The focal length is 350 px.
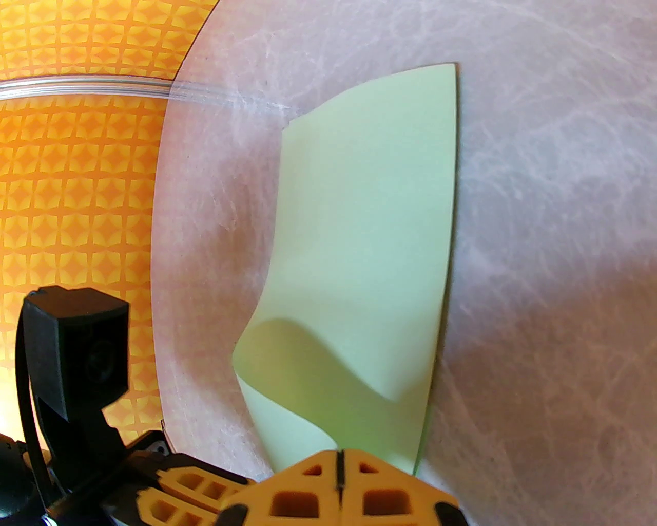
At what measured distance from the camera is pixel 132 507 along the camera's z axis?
88 mm

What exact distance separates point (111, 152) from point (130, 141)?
0.148 ft

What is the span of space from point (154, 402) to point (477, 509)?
2.272 feet

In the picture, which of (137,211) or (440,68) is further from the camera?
(137,211)

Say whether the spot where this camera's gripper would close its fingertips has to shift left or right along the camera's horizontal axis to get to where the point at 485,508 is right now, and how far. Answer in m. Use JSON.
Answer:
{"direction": "right", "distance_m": 0.039}

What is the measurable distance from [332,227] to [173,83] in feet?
2.08

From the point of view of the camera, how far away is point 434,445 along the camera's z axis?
0.09 metres

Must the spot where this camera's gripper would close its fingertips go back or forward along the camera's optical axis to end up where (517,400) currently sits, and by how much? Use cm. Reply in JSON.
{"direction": "back", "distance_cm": 2.3}

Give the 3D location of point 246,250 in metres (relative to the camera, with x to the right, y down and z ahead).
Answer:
(-0.049, -0.018, 0.187)

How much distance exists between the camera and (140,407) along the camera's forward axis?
587 millimetres

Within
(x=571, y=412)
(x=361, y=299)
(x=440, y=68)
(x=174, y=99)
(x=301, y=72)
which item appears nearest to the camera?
(x=571, y=412)

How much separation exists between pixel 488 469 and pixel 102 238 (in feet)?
2.25

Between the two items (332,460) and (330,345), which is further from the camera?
(330,345)

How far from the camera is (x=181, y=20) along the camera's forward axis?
38.1 centimetres

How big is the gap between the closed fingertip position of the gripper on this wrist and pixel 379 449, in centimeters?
2.0

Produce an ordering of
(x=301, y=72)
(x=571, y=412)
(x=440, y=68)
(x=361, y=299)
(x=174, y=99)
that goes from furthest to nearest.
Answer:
(x=174, y=99)
(x=301, y=72)
(x=361, y=299)
(x=440, y=68)
(x=571, y=412)

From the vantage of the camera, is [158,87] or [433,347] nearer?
[433,347]

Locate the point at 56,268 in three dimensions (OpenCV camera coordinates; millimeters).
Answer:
(-533, -29, 487)

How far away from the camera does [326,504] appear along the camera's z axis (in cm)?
6.3

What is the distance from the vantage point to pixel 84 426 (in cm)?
10.1

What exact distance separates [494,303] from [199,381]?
11.31 inches

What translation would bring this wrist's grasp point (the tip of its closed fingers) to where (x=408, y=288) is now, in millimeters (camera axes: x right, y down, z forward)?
(18, -47, 4)

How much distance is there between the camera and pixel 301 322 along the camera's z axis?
13.8 centimetres

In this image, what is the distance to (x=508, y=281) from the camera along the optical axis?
0.229ft

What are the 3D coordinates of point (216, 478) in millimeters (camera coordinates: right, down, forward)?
(-49, 81, 119)

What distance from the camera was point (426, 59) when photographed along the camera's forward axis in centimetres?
8.3
